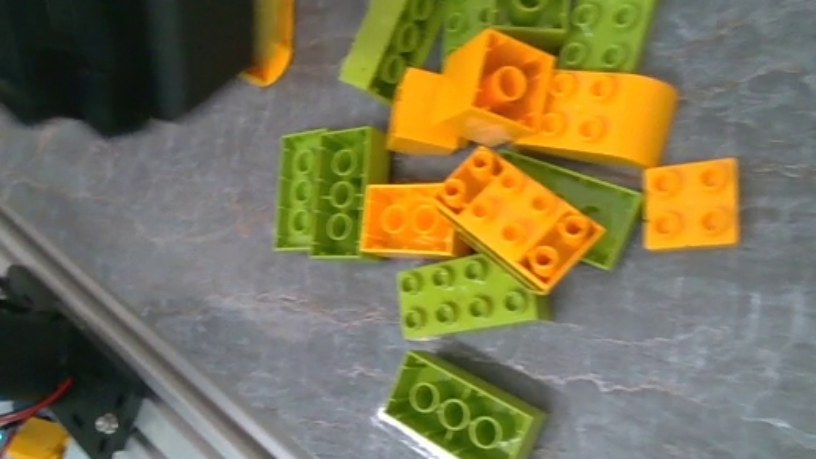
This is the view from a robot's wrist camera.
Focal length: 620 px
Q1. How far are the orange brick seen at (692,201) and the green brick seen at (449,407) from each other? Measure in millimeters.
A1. 126 mm

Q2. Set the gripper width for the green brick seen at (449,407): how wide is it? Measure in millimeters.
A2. 34 mm

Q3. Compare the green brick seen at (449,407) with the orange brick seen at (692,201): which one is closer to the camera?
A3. The orange brick

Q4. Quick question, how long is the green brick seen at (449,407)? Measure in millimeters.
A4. 66 mm

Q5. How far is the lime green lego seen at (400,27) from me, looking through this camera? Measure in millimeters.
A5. 284 mm

